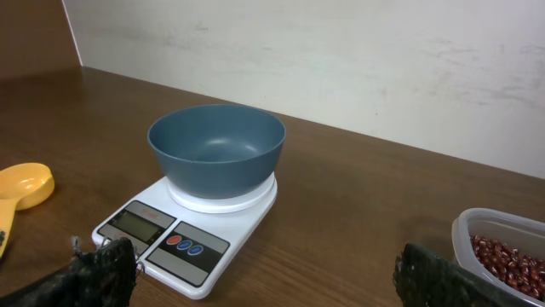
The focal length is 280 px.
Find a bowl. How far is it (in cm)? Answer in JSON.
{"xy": [216, 141], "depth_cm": 42.4}
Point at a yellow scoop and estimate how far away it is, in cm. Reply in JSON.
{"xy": [27, 183], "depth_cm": 36.1}
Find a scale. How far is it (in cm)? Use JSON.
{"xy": [188, 231], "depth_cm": 30.4}
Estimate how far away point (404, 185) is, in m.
0.452
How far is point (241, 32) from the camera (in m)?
0.642
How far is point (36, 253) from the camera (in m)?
0.291
